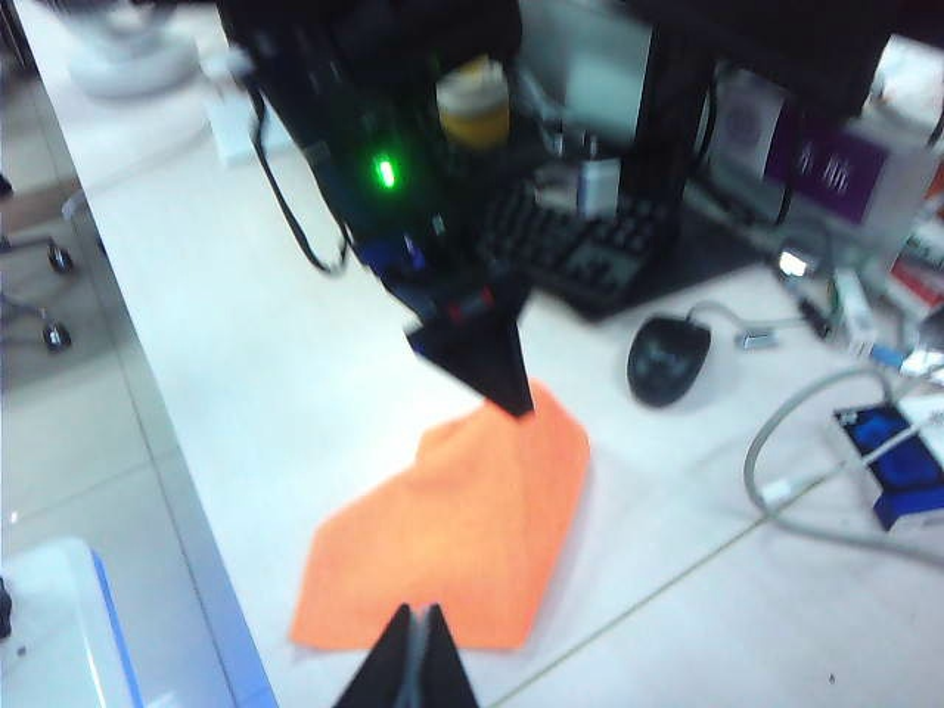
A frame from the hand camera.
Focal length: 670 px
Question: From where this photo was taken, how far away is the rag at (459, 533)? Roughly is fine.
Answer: 49 centimetres, roughly.

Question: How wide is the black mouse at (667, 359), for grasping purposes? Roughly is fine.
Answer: About 6 centimetres across.

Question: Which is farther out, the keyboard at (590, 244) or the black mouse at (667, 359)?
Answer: The keyboard is further away.

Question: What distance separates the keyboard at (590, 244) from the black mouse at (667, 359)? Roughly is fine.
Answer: The distance is about 16 centimetres.

